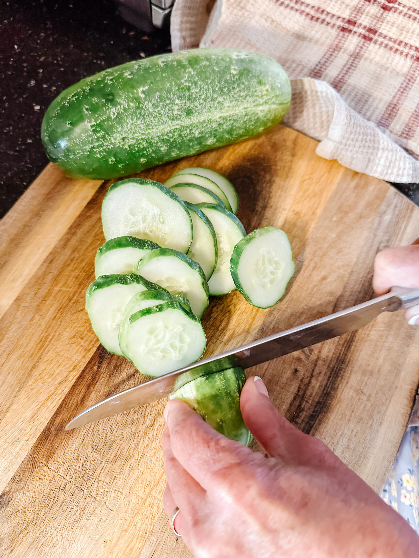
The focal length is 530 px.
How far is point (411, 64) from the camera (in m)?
0.435
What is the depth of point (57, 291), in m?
0.361
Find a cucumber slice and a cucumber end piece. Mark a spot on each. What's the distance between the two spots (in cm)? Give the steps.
Cucumber slice: at (225, 246), depth ≈ 35.4 cm
Cucumber end piece: at (218, 402), depth ≈ 30.2 cm
Difference in the image plane ≈ 9.3 cm
Depth difference = 35.4 - 30.2 = 5.2 cm
Straight-line distance = √(difference in the image plane² + depth difference²) = √(9.3² + 5.2²) = 10.7 cm
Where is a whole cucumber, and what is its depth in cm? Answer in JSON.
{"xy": [163, 110], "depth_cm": 36.5}
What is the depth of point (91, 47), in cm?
50.4
